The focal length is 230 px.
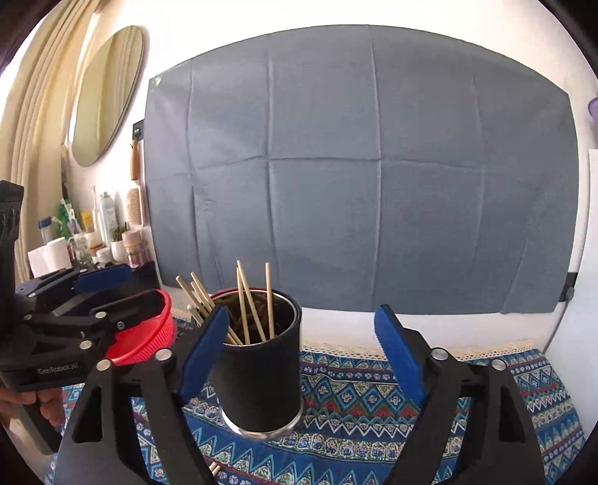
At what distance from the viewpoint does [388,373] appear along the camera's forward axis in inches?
11.89

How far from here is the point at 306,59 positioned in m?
0.331

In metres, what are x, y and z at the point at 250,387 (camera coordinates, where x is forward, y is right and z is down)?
(0.178, -0.044, 0.127)

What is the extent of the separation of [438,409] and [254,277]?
1.567ft

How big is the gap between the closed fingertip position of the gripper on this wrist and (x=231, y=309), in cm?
14.3

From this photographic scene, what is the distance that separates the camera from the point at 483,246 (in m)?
0.348

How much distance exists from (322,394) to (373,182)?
351mm

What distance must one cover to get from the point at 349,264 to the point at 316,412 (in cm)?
27.5

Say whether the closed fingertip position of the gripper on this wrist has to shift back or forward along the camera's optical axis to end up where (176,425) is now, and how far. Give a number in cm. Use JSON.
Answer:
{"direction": "back", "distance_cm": 9.0}

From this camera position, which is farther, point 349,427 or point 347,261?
point 347,261

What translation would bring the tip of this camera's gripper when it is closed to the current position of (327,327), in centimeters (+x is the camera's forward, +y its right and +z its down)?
(31.1, 5.6, 12.1)

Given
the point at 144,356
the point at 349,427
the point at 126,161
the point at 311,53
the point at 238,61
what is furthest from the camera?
the point at 126,161

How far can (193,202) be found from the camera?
48.5cm

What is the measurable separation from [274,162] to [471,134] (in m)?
0.386

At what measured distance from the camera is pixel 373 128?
348 millimetres

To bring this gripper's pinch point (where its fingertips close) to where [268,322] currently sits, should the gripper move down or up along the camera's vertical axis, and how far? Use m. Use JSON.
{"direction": "down", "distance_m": 0.044}

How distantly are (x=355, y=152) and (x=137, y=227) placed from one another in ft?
1.978

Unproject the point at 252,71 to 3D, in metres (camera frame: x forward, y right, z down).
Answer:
(0.362, -0.096, -0.367)

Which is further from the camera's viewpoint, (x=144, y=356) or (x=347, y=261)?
(x=347, y=261)

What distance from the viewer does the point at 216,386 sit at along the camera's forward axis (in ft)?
0.644

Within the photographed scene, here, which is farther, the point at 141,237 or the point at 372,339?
the point at 141,237

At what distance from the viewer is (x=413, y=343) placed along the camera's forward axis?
0.076m

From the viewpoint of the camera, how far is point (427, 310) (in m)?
0.422

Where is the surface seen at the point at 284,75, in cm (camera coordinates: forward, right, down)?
(35.2, -2.8, -33.7)

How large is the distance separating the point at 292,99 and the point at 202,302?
0.377 m

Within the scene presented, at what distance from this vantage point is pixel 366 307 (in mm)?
455

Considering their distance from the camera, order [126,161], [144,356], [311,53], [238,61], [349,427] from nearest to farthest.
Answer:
1. [349,427]
2. [144,356]
3. [311,53]
4. [238,61]
5. [126,161]
